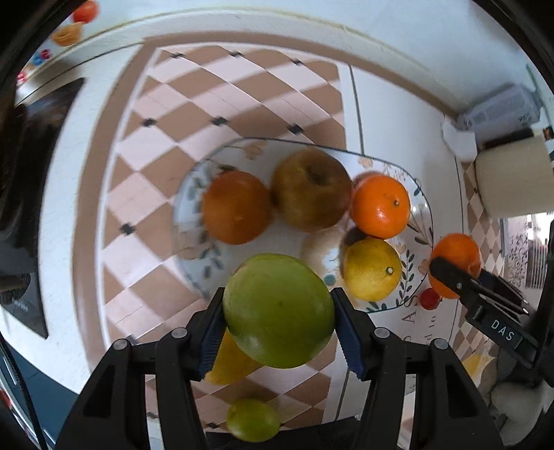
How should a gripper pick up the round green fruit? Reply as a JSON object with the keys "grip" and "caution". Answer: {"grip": "close the fingers evenly around opposite sides of the fruit", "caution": "squeeze gently so it is not bruised and does not roll away"}
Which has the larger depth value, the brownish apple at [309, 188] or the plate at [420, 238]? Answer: plate
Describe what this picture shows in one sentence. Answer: Black gripper fingers are at a round green fruit above a plate of assorted fruit on a table with a brown and white diamond-patterned covering.
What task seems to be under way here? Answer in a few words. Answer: Moving fruit onto or off a plate
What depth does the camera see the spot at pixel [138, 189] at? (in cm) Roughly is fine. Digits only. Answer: 18
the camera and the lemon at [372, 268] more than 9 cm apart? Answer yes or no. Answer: yes
